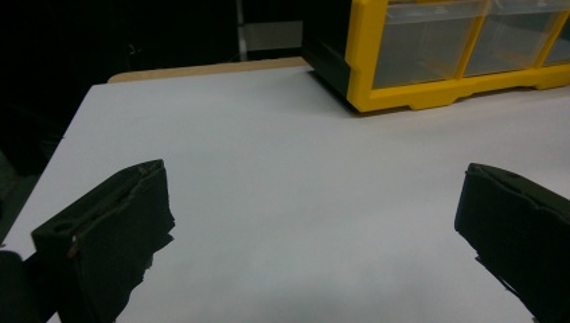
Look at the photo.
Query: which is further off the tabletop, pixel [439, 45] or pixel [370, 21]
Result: pixel [370, 21]
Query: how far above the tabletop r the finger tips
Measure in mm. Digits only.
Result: 75
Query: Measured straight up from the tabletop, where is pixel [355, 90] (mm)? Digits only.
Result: 32
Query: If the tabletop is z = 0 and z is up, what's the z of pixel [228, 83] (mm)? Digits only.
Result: 0
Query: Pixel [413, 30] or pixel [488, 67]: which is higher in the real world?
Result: pixel [413, 30]
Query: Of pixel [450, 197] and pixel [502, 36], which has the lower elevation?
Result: pixel [450, 197]
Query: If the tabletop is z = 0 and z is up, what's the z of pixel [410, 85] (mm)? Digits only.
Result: 25
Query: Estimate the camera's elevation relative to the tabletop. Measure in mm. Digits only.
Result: 150
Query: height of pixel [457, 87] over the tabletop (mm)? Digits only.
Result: 21
